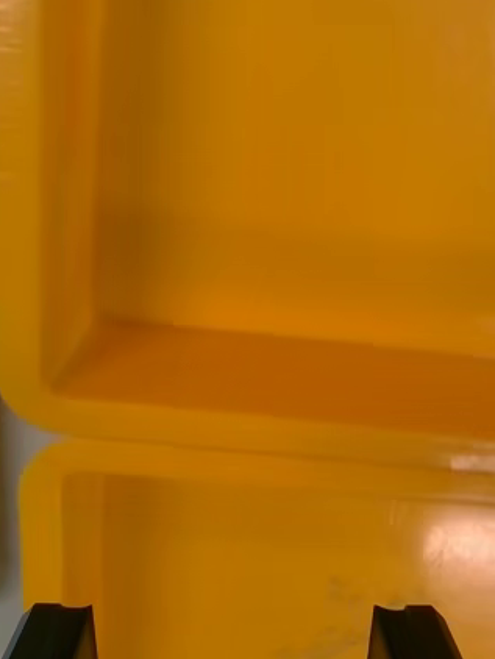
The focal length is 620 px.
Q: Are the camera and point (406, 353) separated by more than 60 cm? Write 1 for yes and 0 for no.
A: 0
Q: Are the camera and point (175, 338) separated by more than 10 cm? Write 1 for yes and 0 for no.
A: 1
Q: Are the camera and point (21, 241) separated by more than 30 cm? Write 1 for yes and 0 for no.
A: 0
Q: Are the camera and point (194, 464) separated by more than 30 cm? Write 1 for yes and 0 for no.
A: 0
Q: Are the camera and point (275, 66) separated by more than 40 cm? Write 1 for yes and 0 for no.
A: 0
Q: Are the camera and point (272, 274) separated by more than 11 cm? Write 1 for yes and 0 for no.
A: 1
